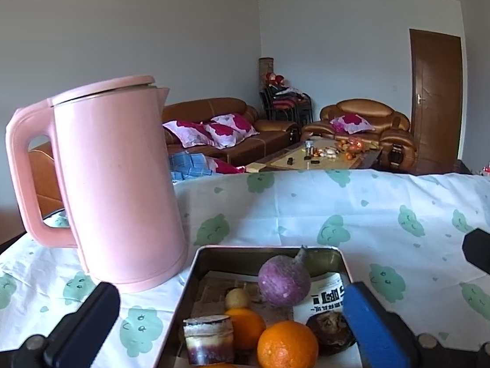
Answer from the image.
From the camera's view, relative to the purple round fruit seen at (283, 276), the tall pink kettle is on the left.
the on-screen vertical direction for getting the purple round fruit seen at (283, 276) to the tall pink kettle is up
